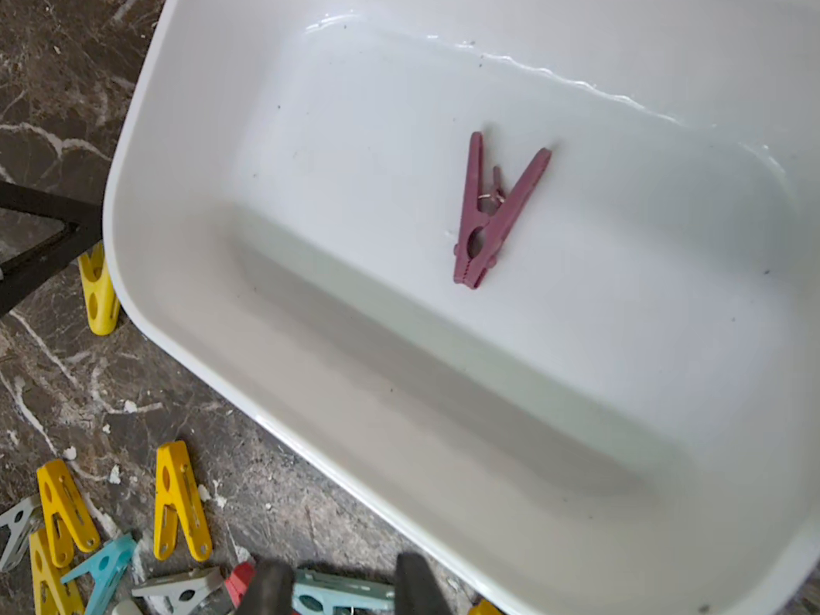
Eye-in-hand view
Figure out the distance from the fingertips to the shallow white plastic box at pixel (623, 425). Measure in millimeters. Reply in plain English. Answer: Measured from the fingertips, the shallow white plastic box at pixel (623, 425) is 136 millimeters away.
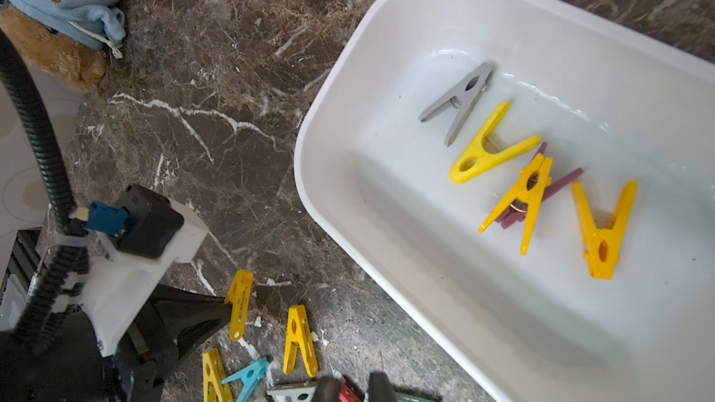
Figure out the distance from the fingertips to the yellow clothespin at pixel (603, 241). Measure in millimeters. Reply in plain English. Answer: Measured from the fingertips, the yellow clothespin at pixel (603, 241) is 173 millimeters away.
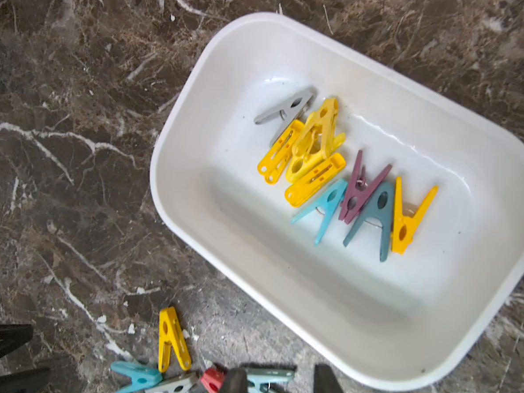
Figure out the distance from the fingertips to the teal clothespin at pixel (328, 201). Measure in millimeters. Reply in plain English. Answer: Measured from the fingertips, the teal clothespin at pixel (328, 201) is 163 millimeters away.
